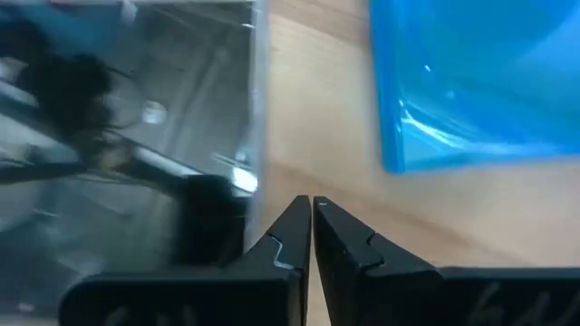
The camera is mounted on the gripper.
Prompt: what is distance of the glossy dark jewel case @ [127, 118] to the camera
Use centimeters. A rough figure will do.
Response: 13 cm.

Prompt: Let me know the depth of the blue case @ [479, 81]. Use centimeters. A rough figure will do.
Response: 11 cm.

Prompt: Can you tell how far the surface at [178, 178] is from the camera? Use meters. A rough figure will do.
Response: 0.13 m.

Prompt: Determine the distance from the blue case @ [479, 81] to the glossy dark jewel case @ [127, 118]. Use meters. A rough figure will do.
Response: 0.15 m.

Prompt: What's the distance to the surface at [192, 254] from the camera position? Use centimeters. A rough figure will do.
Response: 13 cm.

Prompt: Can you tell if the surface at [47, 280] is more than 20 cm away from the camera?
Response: No.

